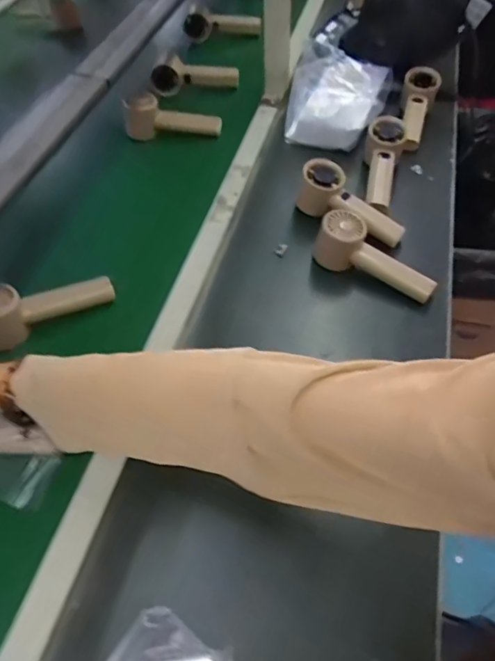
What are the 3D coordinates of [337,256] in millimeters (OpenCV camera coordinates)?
(115, -94, 653)

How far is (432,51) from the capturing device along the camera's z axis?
902 mm

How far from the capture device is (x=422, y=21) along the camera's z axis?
862 millimetres

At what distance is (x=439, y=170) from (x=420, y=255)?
0.17 meters

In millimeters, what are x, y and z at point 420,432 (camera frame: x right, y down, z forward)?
(97, 57, 286)

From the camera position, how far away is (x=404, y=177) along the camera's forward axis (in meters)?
0.78

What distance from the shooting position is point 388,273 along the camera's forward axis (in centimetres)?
63.8

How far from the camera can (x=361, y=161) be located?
0.82 meters

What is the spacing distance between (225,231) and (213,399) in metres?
0.37

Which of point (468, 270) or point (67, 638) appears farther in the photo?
point (468, 270)

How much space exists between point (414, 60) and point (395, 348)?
57.8 cm

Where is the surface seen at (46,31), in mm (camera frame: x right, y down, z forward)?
(-427, -634, 1090)

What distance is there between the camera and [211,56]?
1.07 m

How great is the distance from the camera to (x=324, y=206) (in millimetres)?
697

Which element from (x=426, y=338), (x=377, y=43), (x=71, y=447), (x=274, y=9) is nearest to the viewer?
(x=71, y=447)

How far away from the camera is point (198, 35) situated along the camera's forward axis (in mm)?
1046

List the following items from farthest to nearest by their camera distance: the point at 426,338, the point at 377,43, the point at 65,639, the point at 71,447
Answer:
the point at 377,43 > the point at 426,338 > the point at 71,447 > the point at 65,639

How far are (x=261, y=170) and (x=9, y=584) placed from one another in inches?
23.47

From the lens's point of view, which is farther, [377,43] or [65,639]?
[377,43]

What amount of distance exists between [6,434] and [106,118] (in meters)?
0.68

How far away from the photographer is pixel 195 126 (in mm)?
839

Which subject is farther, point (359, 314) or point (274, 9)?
point (274, 9)

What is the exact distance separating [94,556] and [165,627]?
0.09 meters
